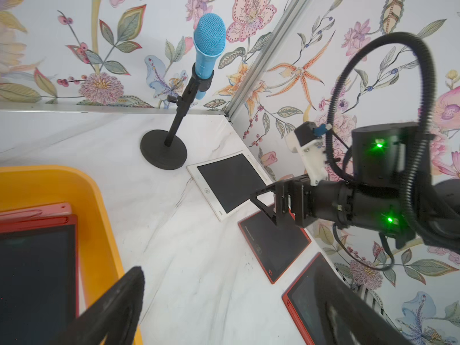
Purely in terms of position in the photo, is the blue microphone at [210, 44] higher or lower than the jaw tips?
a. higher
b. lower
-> a
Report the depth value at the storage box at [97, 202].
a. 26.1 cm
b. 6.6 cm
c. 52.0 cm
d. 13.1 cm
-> a
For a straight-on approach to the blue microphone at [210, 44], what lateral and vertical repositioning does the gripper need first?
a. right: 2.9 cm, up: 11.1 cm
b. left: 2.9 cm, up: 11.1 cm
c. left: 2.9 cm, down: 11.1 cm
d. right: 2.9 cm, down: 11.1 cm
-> b
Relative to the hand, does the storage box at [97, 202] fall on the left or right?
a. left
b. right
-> a
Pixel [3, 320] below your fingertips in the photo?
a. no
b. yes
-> b
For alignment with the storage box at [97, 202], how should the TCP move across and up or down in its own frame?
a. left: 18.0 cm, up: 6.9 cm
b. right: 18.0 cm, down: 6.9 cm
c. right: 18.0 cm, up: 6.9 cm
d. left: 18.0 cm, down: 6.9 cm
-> d
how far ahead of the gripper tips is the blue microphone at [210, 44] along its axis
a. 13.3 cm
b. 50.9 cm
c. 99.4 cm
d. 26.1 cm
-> d
